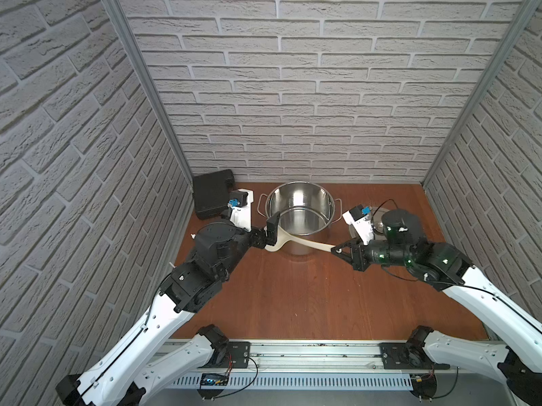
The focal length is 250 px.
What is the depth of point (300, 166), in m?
1.19
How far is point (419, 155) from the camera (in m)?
1.15
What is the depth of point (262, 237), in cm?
55.6
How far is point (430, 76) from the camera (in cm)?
87.5
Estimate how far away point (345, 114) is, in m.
1.00
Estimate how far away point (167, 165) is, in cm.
104.8
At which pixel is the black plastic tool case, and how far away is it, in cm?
(209, 186), 113.4 cm
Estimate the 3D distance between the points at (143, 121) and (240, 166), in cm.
43.8
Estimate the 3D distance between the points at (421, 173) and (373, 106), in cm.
47.9
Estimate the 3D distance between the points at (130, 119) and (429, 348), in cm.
111.0
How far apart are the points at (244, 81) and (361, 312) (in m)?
0.92
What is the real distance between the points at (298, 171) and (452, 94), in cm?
69.1
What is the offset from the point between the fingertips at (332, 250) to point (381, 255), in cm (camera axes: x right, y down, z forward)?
9.4, -0.8, -10.4
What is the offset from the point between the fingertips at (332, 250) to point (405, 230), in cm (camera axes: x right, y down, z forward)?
11.7, -7.0, -17.3
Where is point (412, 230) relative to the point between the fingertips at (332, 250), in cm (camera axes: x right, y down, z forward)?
12.7, -7.1, -18.1
